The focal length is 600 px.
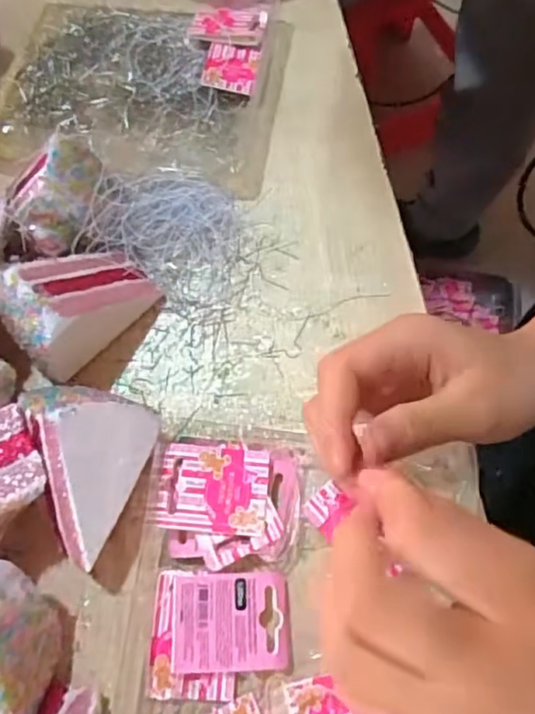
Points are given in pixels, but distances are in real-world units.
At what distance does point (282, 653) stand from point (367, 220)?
26.6 centimetres

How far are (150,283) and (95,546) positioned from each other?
0.527ft

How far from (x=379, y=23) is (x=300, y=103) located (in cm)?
90.2

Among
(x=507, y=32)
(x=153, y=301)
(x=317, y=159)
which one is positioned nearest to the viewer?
(x=153, y=301)

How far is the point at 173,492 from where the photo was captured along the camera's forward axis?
1.087 feet

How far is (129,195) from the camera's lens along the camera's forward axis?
0.384m

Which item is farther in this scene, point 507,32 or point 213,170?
point 507,32

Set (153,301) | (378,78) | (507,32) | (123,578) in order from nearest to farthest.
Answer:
(123,578), (153,301), (507,32), (378,78)

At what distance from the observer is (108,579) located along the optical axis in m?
0.337

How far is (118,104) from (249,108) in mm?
97

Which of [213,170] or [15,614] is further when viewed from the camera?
[213,170]

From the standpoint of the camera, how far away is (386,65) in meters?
1.267

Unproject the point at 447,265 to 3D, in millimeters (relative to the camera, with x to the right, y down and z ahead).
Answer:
(331, -171, 1095)

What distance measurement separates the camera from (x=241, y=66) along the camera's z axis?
43.6cm

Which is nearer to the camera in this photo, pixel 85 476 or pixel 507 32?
pixel 85 476

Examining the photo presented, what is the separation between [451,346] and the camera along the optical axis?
0.258 m

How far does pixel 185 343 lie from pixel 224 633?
16.6 cm

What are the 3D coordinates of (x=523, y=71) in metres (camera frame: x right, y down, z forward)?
(0.342, -0.383, 0.779)

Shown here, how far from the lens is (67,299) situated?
1.095 ft

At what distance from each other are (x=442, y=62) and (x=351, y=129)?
1036 millimetres

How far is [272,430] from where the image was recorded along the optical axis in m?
0.359

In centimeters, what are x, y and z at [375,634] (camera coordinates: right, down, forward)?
(3.1, 8.0, 17.9)

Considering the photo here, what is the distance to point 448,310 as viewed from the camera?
3.546ft
